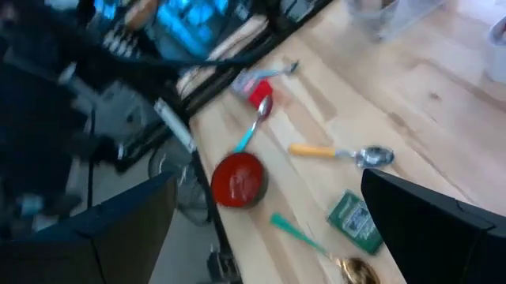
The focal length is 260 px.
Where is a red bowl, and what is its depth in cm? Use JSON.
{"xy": [239, 182], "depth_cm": 50.2}
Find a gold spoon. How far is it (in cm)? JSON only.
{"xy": [353, 270], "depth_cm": 35.7}
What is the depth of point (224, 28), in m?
2.345
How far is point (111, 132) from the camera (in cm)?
267.0
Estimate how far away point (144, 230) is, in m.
0.079
